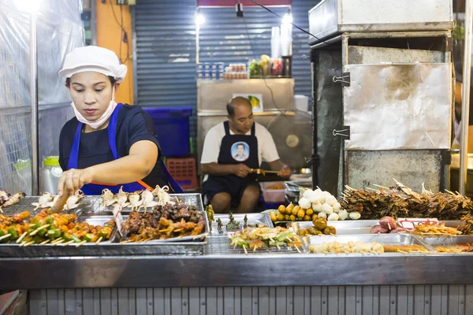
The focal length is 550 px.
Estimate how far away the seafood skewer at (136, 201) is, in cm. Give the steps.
Opposite edges: (135, 191), (135, 210)
Real size ≈ 12.1 cm
Size in the image = 210 - 191 = 19 px
Depth = focal length · real size / size in the image = 550 · 12.1 / 19 = 350.3 cm
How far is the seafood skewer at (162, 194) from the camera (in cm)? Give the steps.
Opposite edges: (157, 185), (163, 205)
Real size ≈ 13.8 cm
Size in the image = √((163 - 157)² + (205 - 185)²) = 21 px
Depth = focal length · real size / size in the image = 550 · 13.8 / 21 = 361.4 cm
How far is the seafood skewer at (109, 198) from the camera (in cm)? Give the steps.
Opposite edges: (106, 188), (106, 207)
Real size ≈ 12.6 cm
Size in the image = 207 - 188 = 19 px
Depth = focal length · real size / size in the image = 550 · 12.6 / 19 = 364.7 cm
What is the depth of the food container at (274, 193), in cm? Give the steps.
Opposite edges: (261, 190), (285, 190)
Real size ≈ 31.2 cm
Size in the image = 285 - 261 = 24 px
Depth = focal length · real size / size in the image = 550 · 31.2 / 24 = 715.0 cm
